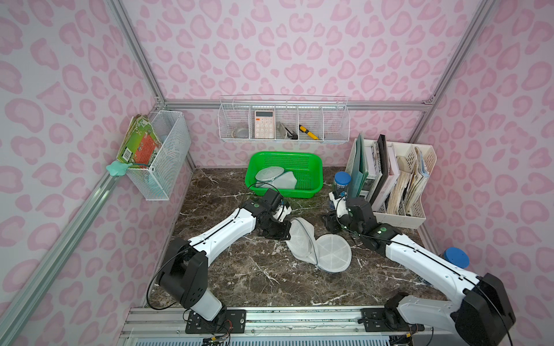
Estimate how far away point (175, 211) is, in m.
1.10
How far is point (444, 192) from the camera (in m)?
0.94
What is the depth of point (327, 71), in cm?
88.8
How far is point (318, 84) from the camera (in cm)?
92.9
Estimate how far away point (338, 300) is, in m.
0.79
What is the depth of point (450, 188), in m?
0.92
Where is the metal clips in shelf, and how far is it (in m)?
(286, 133), 0.909 m
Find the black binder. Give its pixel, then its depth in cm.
(382, 147), 86.5 cm
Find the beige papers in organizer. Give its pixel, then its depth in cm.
(413, 173), 85.2 cm
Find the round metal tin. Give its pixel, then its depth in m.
(242, 132), 0.946 m
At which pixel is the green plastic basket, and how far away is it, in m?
(295, 174), 1.197 m
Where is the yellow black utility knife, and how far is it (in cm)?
(302, 128), 100.8 cm
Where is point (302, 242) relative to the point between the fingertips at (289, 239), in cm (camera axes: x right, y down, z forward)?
5.2, 2.1, 3.2
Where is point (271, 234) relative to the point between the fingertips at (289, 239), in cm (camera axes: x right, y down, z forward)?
-6.6, -3.8, -8.6
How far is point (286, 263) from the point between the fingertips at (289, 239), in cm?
12.6
